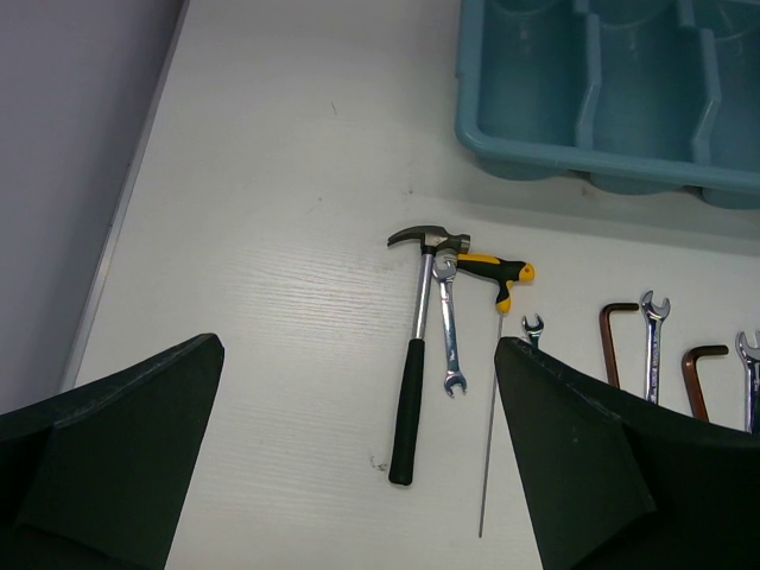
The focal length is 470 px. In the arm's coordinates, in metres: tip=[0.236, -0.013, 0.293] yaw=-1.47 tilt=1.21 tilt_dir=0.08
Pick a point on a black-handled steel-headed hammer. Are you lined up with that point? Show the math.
Black-handled steel-headed hammer: at (411, 380)
Spot straight below the gripper: (352, 411)
Gap right in the image ≈ 0.052 m
Gap up in the image ≈ 0.027 m
Image right, in the arm's axes = (cos(yaw), sin(yaw)) = (cos(-1.47), sin(-1.47)) = (0.101, -0.995)
Image up, in the arm's axes = (-sin(yaw), cos(yaw)) = (0.995, 0.101)
Move = gap right × image right + gap up × image up = 0.052 × (0.101, -0.995) + 0.027 × (0.995, 0.101) = (0.032, -0.049) m
New position = tip + move = (0.236, -0.013) + (0.032, -0.049) = (0.268, -0.062) m
Distance to move = √(0.032² + (-0.049)²) = 0.059 m
Lined up (within 0.02 m)? 0.059 ≥ 0.02, so no
